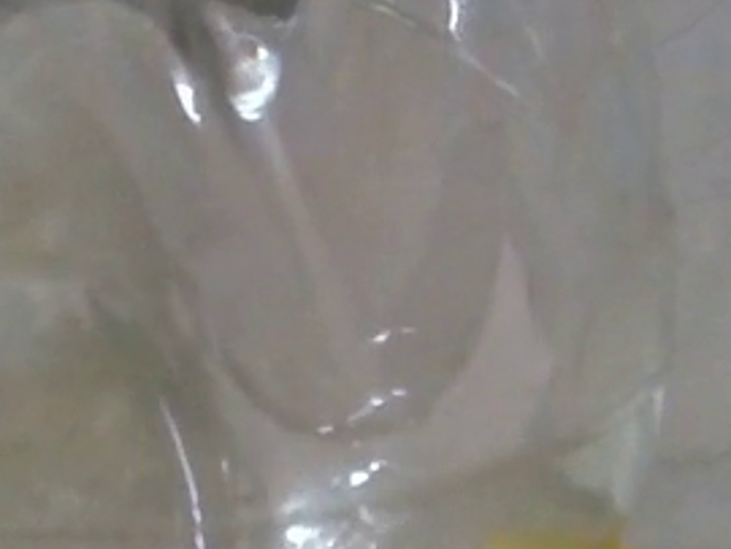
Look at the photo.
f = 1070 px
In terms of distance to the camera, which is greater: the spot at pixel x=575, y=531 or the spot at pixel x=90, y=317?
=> The spot at pixel x=575, y=531.
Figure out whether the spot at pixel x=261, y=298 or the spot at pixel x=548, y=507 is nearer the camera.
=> The spot at pixel x=261, y=298.
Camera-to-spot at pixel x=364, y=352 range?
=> 0.121 m.
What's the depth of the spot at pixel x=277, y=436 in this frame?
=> 0.115 m.
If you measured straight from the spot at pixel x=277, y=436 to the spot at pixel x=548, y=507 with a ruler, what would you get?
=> 0.045 m.
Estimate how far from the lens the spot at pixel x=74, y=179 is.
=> 0.099 m.
